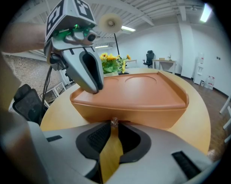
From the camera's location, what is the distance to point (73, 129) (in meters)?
0.062

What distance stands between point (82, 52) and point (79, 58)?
0.018 meters

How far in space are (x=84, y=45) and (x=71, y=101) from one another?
0.462ft

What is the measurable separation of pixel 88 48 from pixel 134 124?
17.9 cm

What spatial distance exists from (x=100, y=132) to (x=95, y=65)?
133 mm

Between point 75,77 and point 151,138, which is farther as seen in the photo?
point 75,77

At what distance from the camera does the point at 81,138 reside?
4.6 cm

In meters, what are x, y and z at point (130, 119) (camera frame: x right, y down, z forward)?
(0.027, 0.049, 0.095)

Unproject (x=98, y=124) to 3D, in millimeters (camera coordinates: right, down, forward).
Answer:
(-29, 55, 86)

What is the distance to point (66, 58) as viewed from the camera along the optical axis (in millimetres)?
64

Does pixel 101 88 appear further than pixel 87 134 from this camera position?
Yes

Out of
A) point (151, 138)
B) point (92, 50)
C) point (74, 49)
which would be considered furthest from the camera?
point (92, 50)

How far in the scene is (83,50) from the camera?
0.092 m

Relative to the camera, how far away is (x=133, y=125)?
0.082 meters

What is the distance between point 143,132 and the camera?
60mm

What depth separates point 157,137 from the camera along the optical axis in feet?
0.147

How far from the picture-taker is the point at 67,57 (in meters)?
0.064
